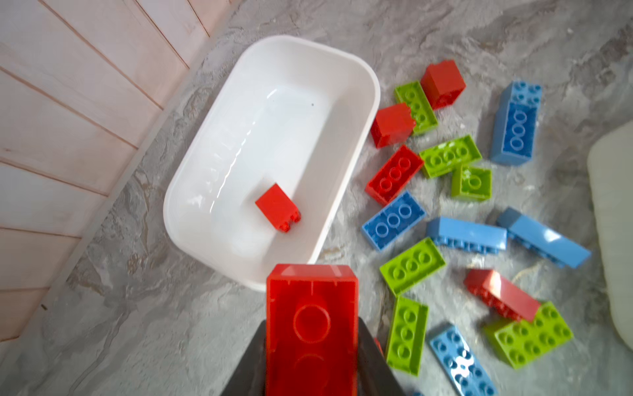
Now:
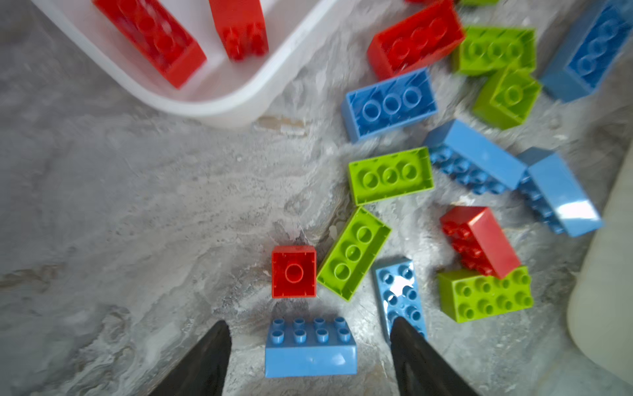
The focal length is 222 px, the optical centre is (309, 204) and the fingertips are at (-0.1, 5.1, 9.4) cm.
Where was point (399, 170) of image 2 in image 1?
[416, 259]
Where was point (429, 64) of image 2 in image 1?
[407, 184]
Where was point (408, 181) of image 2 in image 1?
[426, 265]
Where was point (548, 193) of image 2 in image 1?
[535, 242]
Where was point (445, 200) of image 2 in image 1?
[461, 265]
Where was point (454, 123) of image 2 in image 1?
[440, 219]
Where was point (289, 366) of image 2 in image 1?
out of view
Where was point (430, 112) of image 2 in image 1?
[421, 216]
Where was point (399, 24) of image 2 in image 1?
[379, 171]
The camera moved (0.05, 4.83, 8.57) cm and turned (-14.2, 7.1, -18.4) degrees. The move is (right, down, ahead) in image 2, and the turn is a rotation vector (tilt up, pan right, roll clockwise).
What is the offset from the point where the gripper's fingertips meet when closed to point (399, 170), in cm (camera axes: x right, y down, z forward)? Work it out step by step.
Same point in image 1: (416, 259)
Lens distortion: small, but non-square pixels can throw off triangulation
Estimated depth: about 17.6 cm
Right of the camera: about 7.1 cm
Down from the camera: about -2.5 cm
From the fingertips = (right, down, depth) - fingertips = (7.1, -2.5, 17.6) - (-0.1, 5.1, 9.4) = (7.2, -7.6, 8.2) cm
Is that point where the fingertips would close? no
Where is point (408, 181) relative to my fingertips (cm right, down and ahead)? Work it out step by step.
Same point in image 1: (426, 265)
Lens distortion: small, but non-square pixels can throw off triangulation
Estimated depth: about 17.9 cm
Right of the camera: about 8.0 cm
Down from the camera: about -1.7 cm
From the fingertips = (right, down, depth) - fingertips = (8.0, -1.7, 17.9) - (-0.1, 5.1, 9.4) = (8.1, -6.8, 8.5) cm
Is that point where the fingertips would close? no
